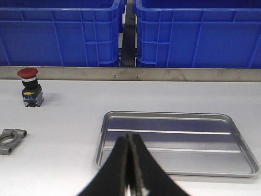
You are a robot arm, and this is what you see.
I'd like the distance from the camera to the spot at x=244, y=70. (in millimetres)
I'd estimate 562mm.
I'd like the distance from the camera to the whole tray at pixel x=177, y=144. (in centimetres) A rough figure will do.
Maybe 38cm.
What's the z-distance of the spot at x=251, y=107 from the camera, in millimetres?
Estimated at 479mm.
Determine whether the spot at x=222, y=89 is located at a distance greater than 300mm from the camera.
Yes.
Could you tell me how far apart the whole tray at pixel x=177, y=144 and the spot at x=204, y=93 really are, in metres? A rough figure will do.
Roughly 0.20m.
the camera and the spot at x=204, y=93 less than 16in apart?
No.
